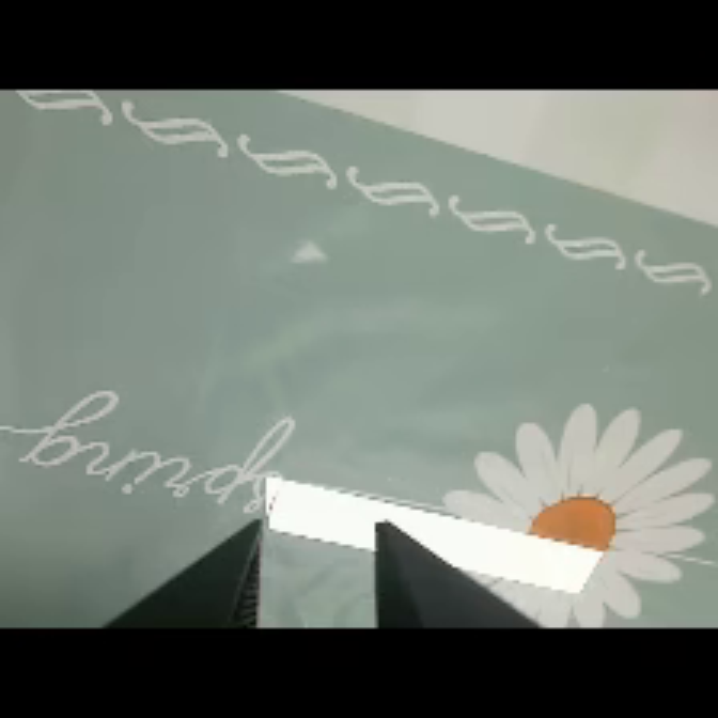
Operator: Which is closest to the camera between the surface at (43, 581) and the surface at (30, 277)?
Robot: the surface at (30, 277)
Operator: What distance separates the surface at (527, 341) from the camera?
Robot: about 285 millimetres
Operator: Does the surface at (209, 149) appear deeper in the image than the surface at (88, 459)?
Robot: no
